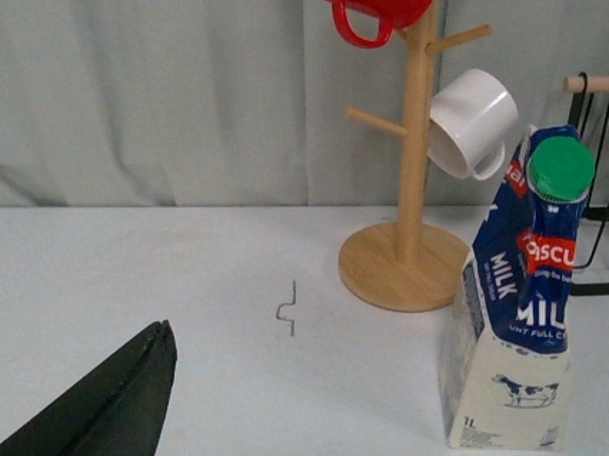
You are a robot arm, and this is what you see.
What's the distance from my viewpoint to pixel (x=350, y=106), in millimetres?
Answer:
525 mm.
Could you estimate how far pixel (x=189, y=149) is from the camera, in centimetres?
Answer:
56.9 cm.
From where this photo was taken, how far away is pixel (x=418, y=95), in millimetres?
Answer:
421 mm.
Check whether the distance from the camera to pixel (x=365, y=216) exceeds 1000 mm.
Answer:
No.
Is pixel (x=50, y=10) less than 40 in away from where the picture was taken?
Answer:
Yes.
